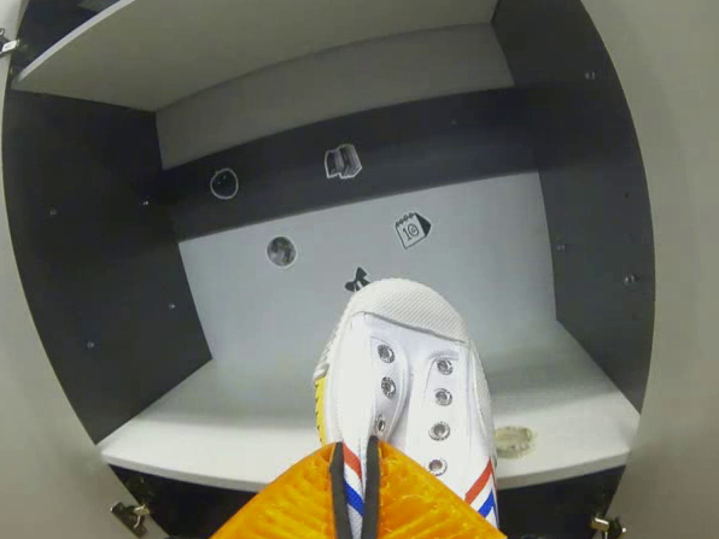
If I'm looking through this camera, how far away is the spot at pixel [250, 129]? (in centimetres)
44.5

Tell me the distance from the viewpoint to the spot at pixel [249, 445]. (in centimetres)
29.0

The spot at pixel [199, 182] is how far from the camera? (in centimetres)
47.2

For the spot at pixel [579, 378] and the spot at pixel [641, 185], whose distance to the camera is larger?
spot at pixel [579, 378]

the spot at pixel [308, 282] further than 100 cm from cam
No.

